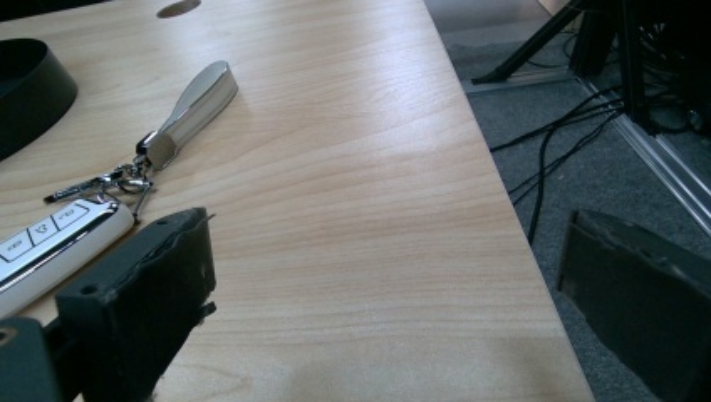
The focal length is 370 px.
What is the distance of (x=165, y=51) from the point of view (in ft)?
1.05

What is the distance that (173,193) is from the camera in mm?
185

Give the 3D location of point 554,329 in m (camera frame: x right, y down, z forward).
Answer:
(0.062, 0.040, 0.112)

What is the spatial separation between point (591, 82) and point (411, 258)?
4.509ft

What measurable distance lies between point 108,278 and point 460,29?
1.82 m

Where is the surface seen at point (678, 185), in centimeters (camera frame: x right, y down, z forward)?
(78.9, -3.8, 88.3)

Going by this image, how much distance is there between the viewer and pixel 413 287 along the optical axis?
0.13 m

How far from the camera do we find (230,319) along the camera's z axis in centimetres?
13.2

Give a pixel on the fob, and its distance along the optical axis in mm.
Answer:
[57,233], 153 mm

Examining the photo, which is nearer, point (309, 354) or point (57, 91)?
point (309, 354)

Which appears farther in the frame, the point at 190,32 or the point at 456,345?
the point at 190,32

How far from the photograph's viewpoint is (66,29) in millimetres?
413

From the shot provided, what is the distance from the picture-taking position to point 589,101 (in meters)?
1.13

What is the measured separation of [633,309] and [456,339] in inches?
2.18

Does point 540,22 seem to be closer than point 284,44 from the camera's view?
No

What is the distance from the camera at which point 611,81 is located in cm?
118.9

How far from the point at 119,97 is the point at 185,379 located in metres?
0.24

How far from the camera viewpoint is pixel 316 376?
114 mm
